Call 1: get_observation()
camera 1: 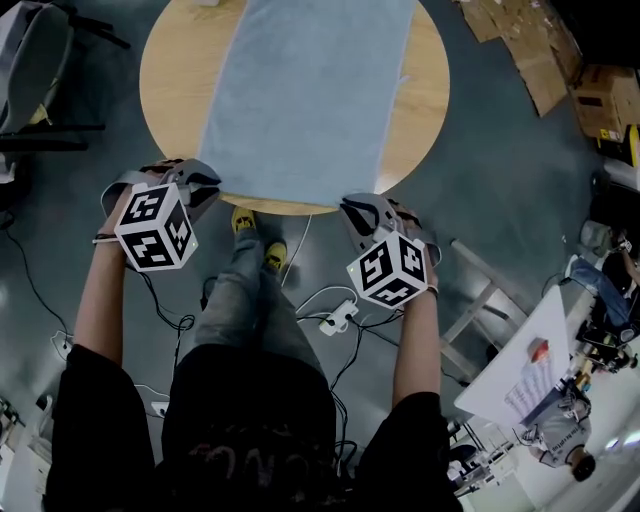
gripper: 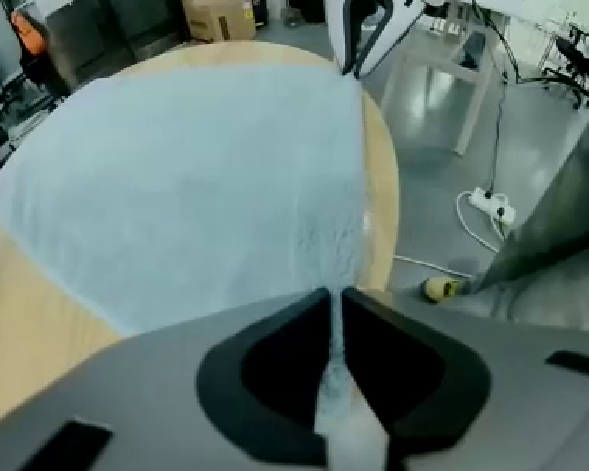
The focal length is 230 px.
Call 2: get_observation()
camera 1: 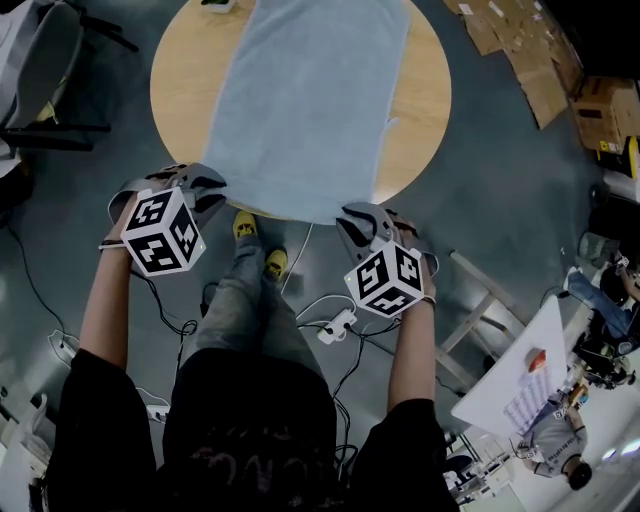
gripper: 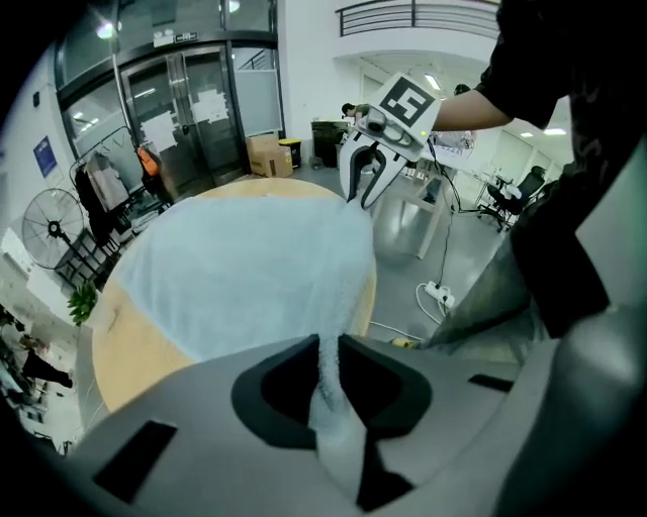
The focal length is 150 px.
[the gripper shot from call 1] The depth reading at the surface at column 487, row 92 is 118.4 cm.
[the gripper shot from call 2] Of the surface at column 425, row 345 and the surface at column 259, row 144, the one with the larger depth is the surface at column 259, row 144.
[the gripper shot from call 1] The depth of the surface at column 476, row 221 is 84.8 cm.
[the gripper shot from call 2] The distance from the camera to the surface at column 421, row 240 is 130.9 cm.
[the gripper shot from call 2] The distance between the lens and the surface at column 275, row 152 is 201.9 cm.
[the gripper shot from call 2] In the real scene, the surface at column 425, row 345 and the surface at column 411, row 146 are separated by 75.1 cm, point to point.
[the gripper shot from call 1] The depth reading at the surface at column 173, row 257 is 15.3 cm.
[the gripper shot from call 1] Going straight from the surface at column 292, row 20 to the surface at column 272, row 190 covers 319.2 cm.
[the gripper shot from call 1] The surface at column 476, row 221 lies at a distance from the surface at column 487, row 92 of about 124.9 cm.
